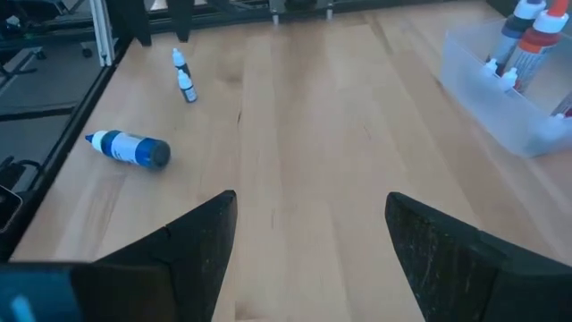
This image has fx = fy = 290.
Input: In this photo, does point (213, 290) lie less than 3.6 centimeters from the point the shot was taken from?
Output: no
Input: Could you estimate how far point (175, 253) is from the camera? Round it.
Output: approx. 6 centimeters
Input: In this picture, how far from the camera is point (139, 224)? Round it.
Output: approx. 30 centimeters
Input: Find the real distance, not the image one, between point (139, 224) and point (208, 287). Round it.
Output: approx. 26 centimeters
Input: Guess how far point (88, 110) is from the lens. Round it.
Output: approx. 45 centimeters
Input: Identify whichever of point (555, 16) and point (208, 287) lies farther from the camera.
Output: point (555, 16)
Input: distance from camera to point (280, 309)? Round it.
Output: approx. 24 centimeters
